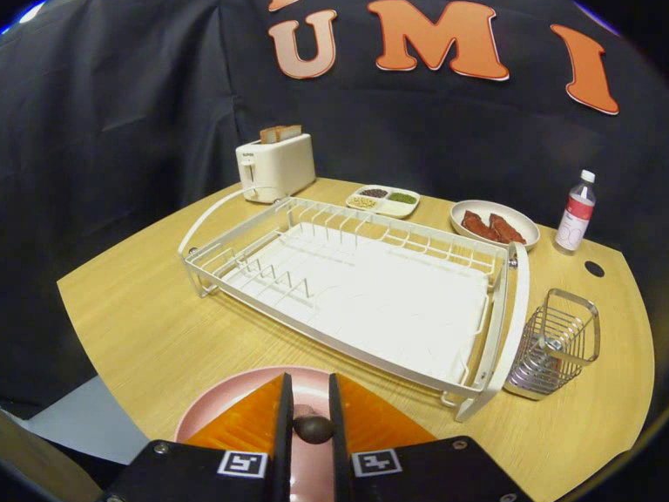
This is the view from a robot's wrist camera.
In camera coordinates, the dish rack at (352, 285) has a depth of 38.4 centimetres.
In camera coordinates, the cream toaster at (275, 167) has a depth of 59.5 centimetres.
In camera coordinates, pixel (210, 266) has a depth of 42.9 centimetres.
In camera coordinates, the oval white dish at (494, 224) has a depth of 51.2 centimetres.
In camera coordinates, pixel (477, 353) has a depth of 27.4 centimetres.
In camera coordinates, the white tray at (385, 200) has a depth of 62.7 centimetres.
